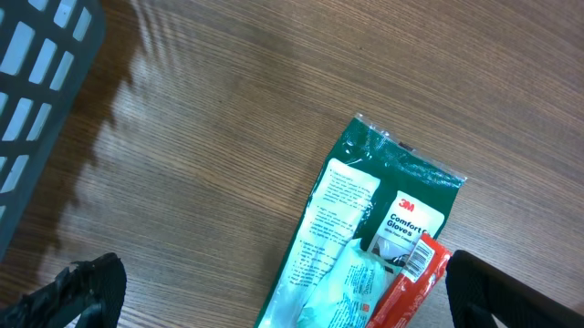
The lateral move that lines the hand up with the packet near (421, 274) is 4.1 in to the right.
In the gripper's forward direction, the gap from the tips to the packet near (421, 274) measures 4.2 in.
